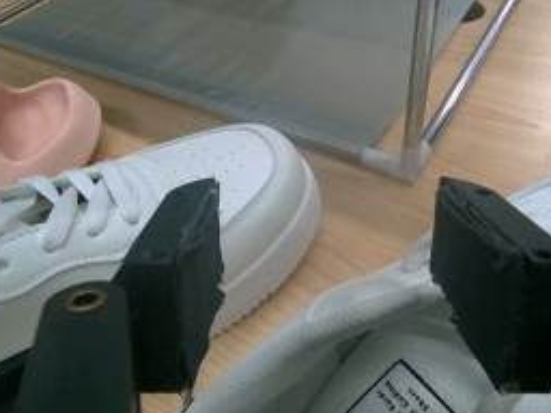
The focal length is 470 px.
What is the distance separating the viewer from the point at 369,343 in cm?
16.1

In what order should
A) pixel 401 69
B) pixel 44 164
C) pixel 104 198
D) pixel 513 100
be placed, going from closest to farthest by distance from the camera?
pixel 104 198 < pixel 44 164 < pixel 513 100 < pixel 401 69

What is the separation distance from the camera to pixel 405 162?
271 mm

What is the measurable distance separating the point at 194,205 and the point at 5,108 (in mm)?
287

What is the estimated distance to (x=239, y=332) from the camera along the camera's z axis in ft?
0.756

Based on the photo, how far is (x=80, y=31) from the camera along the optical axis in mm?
459

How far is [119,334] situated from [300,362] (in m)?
0.073

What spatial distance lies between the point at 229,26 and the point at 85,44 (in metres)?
0.139

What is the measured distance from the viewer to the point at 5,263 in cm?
16.3

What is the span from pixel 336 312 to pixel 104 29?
17.11 inches

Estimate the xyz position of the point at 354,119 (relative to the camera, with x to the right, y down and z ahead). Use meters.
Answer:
(0.054, -0.060, 0.318)

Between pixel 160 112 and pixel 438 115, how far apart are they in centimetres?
20.1

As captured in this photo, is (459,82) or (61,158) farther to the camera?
(459,82)

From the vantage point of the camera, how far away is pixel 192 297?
7.9 centimetres

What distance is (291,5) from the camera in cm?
43.6

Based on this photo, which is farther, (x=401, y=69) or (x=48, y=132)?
(x=401, y=69)

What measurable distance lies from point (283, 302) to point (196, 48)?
0.263 meters

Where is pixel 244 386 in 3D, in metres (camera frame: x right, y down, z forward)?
(-0.008, 0.048, 0.127)

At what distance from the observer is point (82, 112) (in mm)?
307

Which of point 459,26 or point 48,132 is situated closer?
point 48,132

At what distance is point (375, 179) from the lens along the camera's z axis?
28.4 cm

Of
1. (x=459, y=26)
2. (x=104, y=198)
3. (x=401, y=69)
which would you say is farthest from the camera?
(x=459, y=26)

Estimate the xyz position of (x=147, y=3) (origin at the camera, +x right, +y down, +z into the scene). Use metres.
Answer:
(-0.133, -0.212, 0.480)
